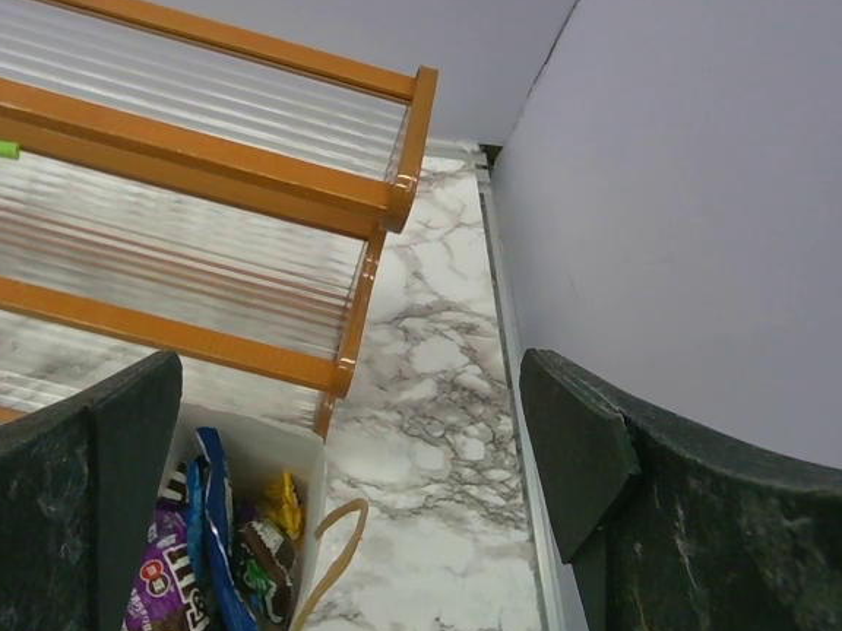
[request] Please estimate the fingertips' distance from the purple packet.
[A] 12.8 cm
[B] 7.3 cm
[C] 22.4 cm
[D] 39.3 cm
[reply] C
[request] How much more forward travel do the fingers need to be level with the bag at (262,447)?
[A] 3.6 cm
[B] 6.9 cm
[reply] B
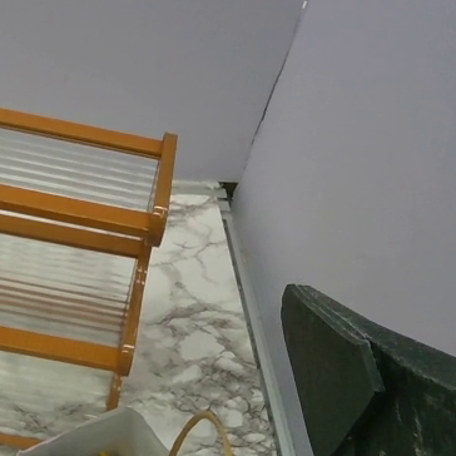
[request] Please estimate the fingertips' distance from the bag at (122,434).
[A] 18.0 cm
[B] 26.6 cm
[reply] B
